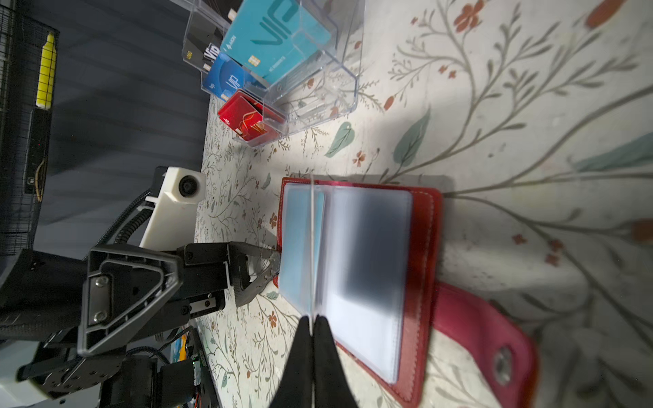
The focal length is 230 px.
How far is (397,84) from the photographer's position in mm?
141

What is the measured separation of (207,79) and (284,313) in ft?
0.817

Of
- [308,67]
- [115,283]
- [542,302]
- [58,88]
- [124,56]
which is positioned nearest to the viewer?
[542,302]

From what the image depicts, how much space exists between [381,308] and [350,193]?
66 millimetres

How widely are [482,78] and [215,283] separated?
0.265 m

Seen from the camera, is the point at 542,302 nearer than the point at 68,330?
Yes

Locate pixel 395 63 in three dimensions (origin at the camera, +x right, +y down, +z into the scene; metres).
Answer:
(0.051, -0.080, 0.144)

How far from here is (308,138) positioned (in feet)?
0.707

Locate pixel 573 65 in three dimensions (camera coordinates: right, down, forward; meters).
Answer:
(0.093, -0.045, 0.082)

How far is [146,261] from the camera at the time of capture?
0.150m

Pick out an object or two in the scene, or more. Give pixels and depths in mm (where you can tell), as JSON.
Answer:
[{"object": "pale teal credit card", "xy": [300, 240], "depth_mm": 191}, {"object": "clear compartmented box", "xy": [318, 88]}]

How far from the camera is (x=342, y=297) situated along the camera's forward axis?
5.81 inches

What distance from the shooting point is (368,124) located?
157mm

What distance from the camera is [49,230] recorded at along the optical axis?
0.508m

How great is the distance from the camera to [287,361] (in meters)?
0.069

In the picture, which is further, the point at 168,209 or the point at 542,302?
the point at 168,209

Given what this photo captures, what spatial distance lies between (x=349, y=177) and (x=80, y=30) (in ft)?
2.337

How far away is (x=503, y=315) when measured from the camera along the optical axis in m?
0.090
